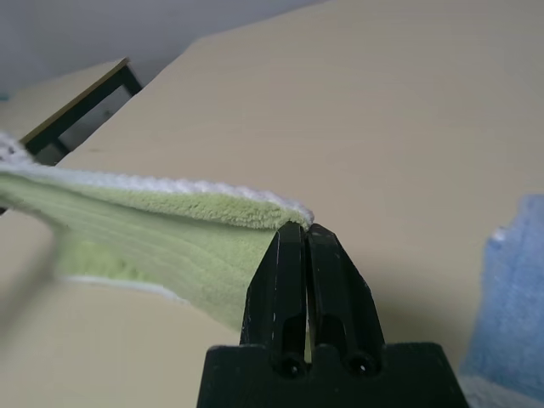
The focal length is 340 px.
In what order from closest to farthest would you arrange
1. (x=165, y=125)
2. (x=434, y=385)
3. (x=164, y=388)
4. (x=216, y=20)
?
1. (x=434, y=385)
2. (x=164, y=388)
3. (x=165, y=125)
4. (x=216, y=20)

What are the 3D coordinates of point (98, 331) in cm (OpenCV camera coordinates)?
(-18.1, 13.4, 35.7)

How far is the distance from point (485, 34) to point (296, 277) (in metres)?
0.587

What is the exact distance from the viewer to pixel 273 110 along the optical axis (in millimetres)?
566

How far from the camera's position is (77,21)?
1491 millimetres

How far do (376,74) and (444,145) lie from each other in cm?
21.6

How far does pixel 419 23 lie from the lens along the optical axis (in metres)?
0.606

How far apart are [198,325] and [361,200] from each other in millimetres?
207

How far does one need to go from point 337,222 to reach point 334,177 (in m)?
0.071

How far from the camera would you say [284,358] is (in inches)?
2.65

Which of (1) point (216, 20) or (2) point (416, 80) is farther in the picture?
(1) point (216, 20)

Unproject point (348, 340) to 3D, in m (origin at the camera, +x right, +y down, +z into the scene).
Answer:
(0.018, 0.029, 0.072)

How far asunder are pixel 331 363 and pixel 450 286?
0.240 metres

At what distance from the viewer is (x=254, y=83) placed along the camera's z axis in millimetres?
676

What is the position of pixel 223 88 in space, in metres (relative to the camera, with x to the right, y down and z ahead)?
(-0.095, -0.254, 0.720)

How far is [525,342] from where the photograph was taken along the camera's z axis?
199 mm

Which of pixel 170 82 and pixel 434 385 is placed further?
pixel 170 82

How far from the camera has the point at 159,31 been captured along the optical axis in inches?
55.57

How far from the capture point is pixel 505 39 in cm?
46.9

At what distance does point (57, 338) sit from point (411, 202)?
0.410m

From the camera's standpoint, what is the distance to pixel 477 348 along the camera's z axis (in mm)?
217

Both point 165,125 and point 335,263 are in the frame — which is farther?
point 165,125

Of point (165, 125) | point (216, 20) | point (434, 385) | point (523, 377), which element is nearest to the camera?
point (434, 385)
